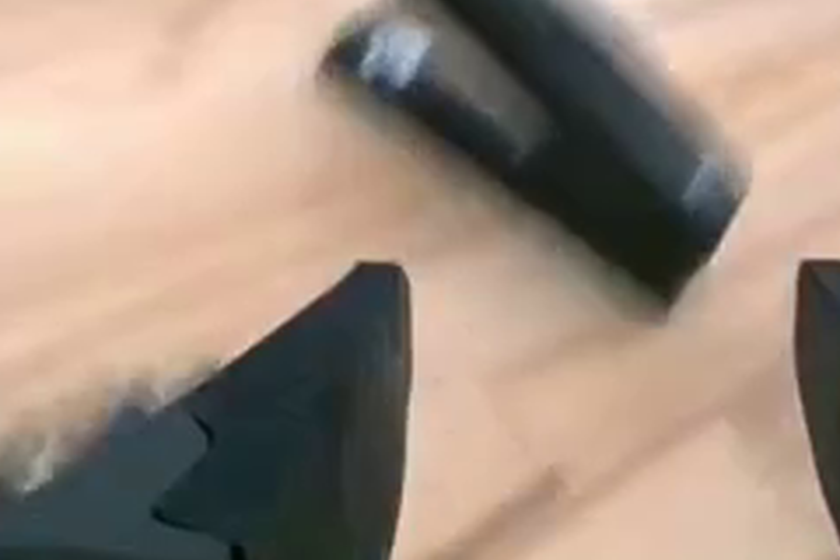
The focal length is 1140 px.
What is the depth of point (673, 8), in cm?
42.6
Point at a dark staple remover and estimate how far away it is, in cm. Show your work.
Position in the image: (488, 54)
Edge pixels: (500, 181), (609, 23)
Size in pixels = √((609 - 500)² + (181 - 23)²) = 192 px
Real size ≈ 5.2 cm
Depth = focal length · real size / size in pixels = 1140 · 5.2 / 192 = 30.9 cm
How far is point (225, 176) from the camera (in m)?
0.283
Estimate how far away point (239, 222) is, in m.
0.274
